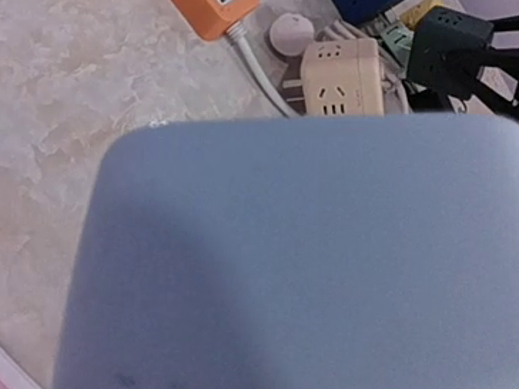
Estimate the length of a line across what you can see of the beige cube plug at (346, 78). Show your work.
Physical span ≈ 5.7 cm
Edges: (303, 81), (381, 76)
Span in the image = √((381 − 303)² + (81 − 76)²) = 78 px
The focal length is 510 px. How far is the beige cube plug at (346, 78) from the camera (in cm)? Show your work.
Depth = focal length × physical span ÷ span in the image = 510 × 5.7 ÷ 78 = 37.3 cm
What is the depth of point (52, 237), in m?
0.251
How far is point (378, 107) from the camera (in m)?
0.369
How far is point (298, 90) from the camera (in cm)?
40.6
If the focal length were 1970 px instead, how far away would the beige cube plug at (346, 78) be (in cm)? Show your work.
Depth = focal length × physical span ÷ span in the image = 1970 × 5.7 ÷ 78 = 144.0 cm
